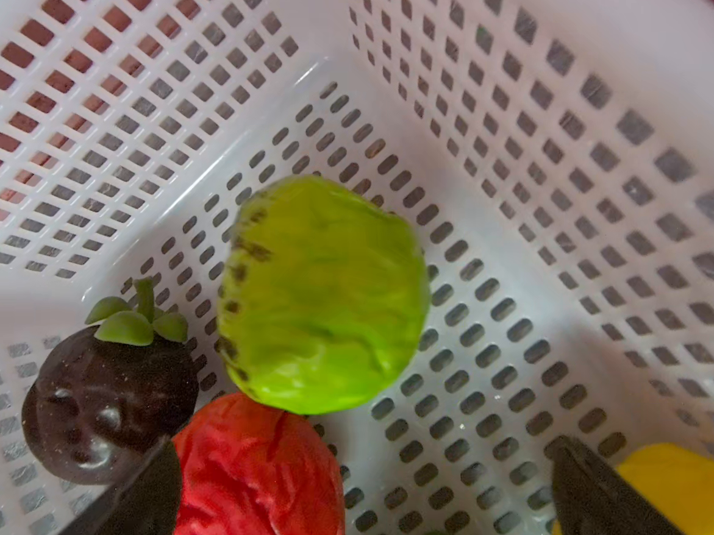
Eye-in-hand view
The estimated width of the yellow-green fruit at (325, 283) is 6.1cm.
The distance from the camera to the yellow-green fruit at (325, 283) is 11.6cm.
